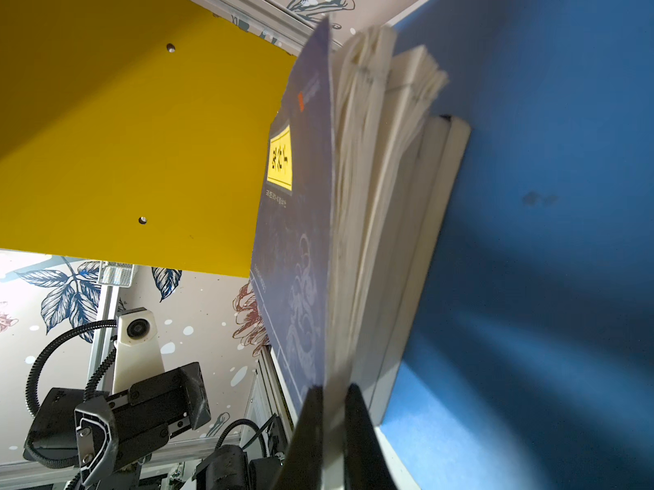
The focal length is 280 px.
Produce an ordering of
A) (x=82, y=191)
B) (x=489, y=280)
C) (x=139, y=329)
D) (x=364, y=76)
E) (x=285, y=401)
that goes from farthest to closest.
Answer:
1. (x=285, y=401)
2. (x=139, y=329)
3. (x=82, y=191)
4. (x=489, y=280)
5. (x=364, y=76)

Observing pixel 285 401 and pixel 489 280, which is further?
pixel 285 401

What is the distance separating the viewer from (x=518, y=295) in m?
0.085

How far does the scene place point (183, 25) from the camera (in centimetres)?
21.2

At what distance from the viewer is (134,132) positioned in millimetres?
216

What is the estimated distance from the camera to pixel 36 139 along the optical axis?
7.71 inches

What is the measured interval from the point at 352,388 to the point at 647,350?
0.073m

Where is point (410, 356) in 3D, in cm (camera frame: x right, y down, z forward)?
(3.7, 4.6, 12.0)

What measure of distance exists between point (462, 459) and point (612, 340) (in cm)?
6.0

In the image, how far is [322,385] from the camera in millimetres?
83

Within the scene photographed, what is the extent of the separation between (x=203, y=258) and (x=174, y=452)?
77.1cm

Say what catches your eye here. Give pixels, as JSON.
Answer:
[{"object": "top navy book", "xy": [295, 237]}]

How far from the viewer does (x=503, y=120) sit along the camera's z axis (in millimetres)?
96

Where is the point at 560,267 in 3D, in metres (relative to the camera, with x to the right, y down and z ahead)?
(0.066, 0.006, 0.076)

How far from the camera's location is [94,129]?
0.206 meters

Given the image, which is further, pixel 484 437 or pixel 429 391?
pixel 429 391

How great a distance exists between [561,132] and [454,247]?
0.047 meters

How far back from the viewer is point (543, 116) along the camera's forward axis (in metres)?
0.084
